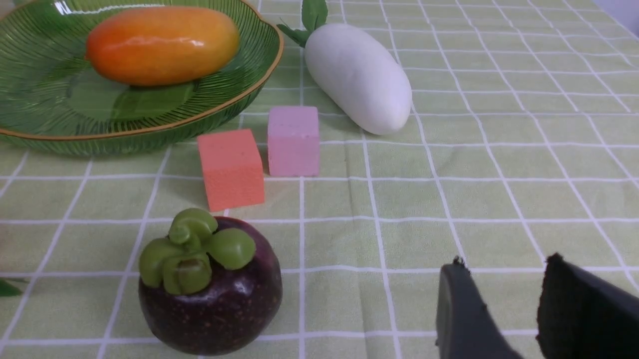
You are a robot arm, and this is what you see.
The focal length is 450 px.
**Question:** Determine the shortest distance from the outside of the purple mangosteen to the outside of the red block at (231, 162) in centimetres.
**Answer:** around 5.4cm

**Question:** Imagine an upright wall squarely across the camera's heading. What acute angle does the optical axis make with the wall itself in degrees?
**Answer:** around 47°

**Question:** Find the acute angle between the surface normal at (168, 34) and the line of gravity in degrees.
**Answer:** around 34°

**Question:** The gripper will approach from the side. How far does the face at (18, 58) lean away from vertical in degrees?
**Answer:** around 45°

